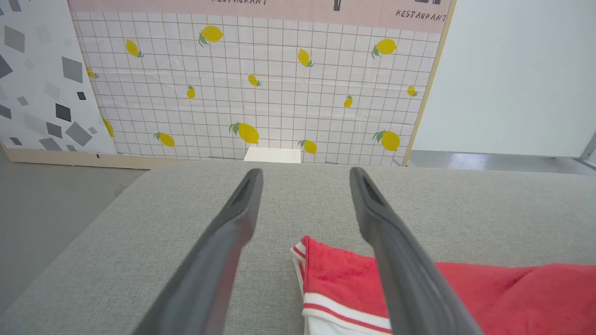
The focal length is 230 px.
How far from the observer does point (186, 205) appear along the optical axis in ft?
1.099

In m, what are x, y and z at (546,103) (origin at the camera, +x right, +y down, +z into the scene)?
(1.232, -0.275, 1.060)

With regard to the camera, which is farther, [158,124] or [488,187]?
[158,124]

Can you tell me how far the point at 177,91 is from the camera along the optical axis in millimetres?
857

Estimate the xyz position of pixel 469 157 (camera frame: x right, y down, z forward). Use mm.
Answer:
(932, -8, 1211)

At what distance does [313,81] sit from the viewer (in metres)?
0.842

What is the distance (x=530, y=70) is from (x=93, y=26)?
1769 mm

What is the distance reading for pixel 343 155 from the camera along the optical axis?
3.262 ft

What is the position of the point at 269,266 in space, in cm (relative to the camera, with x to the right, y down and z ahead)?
(-3.0, 11.6, 24.7)

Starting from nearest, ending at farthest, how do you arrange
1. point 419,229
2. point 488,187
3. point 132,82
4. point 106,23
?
point 419,229
point 488,187
point 106,23
point 132,82

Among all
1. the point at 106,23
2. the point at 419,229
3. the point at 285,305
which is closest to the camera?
the point at 285,305

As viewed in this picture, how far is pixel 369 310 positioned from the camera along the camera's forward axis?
7.63 inches

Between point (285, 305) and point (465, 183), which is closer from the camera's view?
point (285, 305)

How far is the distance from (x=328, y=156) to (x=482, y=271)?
0.776m

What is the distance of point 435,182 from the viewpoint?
409 mm

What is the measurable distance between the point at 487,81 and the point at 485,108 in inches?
5.21

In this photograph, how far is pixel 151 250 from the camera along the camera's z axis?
264mm

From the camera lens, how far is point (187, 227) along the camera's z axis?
11.68 inches

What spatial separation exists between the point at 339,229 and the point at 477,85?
3.754 feet

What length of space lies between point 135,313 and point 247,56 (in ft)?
2.564

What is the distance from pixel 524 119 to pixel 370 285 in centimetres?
143.2

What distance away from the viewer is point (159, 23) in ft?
2.436

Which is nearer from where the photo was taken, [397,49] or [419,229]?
[419,229]
